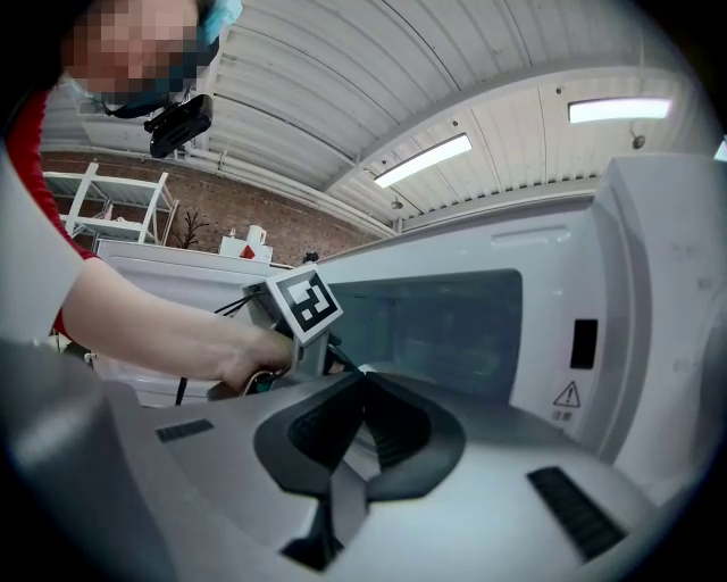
[request] how about the spot at pixel 361,173, is it farther than 0.87 metres from the camera
(Y/N)
[reply] Y
[request] What's the distance between the spot at pixel 231,179 and the spot at pixel 294,179? (in m) Digits only.
[reply] 0.89
[request] How distant is the spot at pixel 361,173 from the spot at pixel 339,249? (in m) Digits only.
[reply] 1.20
[request] Can you tell me which is farther away, the spot at pixel 294,179 or the spot at pixel 211,222?
[reply] spot at pixel 294,179
[request] Pick the nearer of the spot at pixel 231,179 and the spot at pixel 501,194.
[reply] spot at pixel 231,179
[request] Tell me which of the spot at pixel 339,249 and the spot at pixel 274,256 sits nearer to the lens.
[reply] spot at pixel 274,256
